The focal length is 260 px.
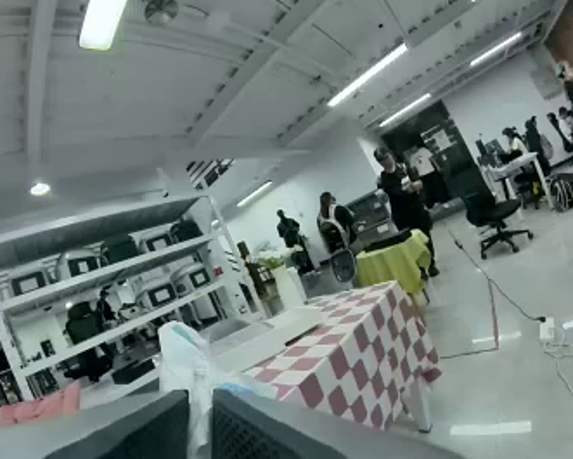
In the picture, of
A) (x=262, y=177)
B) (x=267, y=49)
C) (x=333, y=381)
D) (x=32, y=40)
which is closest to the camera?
(x=333, y=381)

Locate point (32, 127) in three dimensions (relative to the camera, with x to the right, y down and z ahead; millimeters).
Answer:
(-1845, -882, 1330)

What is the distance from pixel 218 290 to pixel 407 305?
2074mm

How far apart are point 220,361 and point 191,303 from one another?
4.509 meters

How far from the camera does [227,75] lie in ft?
8.554

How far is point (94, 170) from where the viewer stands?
2234 millimetres

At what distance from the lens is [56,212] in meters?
2.325

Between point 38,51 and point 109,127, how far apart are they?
4.428 ft

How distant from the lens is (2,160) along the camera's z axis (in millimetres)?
1448

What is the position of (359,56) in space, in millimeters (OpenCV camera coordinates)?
(1126, -2392, 3508)

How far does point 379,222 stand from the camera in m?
5.111

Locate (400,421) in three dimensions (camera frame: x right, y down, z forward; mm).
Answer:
(669, 964, 1195)

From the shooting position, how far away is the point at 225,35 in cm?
207.4

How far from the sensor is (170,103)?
2.493m

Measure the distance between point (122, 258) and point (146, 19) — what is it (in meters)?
1.818

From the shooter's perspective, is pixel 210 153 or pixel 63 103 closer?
pixel 63 103

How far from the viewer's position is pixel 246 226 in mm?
6253

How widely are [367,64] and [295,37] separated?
81.02 inches

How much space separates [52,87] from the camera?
54.56 inches

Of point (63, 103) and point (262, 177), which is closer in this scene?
point (63, 103)

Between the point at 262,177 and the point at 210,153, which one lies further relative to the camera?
the point at 262,177

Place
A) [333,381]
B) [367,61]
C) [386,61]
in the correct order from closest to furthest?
[333,381]
[386,61]
[367,61]

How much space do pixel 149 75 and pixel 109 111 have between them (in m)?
0.537
